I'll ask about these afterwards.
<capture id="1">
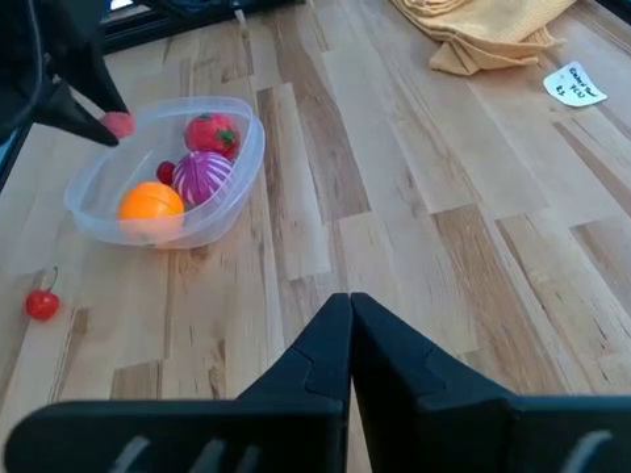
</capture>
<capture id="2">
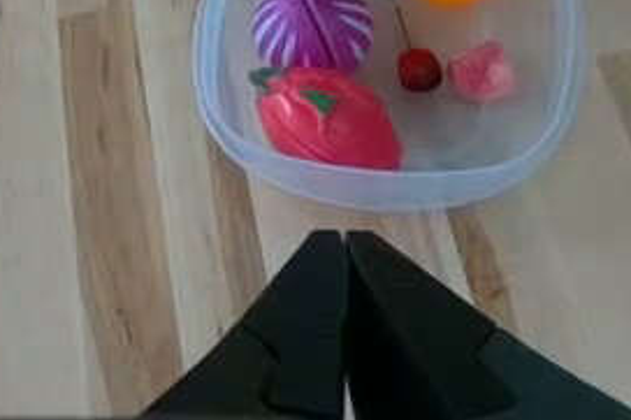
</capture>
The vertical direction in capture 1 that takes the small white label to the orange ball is down.
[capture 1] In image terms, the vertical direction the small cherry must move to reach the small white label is up.
